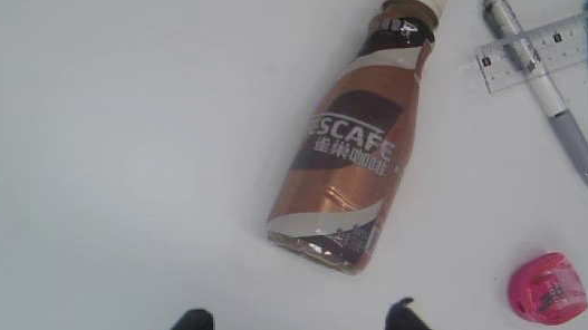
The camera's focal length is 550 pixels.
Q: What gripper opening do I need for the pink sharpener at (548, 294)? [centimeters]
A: 4.1
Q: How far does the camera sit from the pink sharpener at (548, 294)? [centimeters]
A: 32.0
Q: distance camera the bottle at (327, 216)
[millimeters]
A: 263
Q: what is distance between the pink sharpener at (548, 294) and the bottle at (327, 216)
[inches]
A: 5.9
